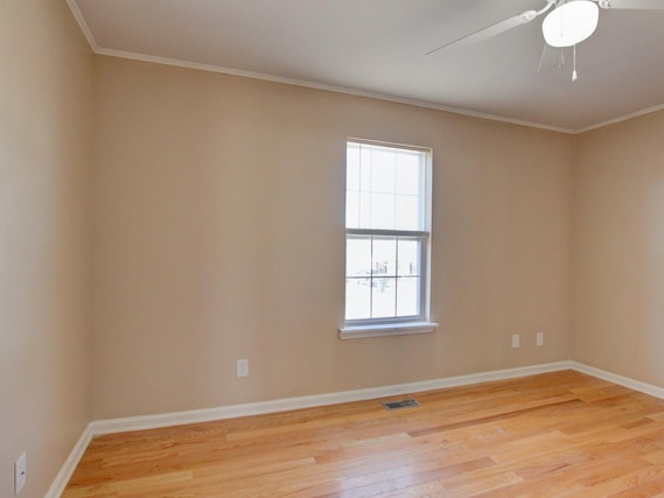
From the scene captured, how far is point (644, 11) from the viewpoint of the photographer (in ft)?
6.28

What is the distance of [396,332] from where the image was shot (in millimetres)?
3139

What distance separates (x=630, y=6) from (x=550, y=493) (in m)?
2.25

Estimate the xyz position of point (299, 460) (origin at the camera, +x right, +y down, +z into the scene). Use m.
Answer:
(-0.19, 1.23, 2.17)

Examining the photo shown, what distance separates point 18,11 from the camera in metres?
1.39

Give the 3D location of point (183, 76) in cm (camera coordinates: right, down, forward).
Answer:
(-101, -118, 254)

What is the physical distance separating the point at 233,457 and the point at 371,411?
1.09m

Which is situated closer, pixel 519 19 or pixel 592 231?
pixel 519 19

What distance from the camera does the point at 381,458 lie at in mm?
2203

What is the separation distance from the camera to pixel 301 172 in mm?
2837

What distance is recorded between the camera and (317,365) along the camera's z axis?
2.91 metres

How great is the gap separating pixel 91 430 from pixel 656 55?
4.28m

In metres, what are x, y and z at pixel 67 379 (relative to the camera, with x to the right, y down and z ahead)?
(-1.41, 0.69, 1.97)

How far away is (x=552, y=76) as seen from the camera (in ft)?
8.84

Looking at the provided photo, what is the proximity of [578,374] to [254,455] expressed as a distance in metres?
3.28

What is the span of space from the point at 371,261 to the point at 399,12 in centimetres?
178

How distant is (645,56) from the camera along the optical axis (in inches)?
93.9

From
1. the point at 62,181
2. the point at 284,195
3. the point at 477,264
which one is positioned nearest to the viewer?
the point at 62,181

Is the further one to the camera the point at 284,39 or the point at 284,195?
the point at 284,195

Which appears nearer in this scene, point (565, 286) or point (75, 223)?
point (75, 223)

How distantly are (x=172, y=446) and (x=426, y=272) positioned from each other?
2.30m

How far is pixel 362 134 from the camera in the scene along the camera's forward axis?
3020 mm

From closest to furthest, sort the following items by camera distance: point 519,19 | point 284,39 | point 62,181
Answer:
point 519,19
point 62,181
point 284,39
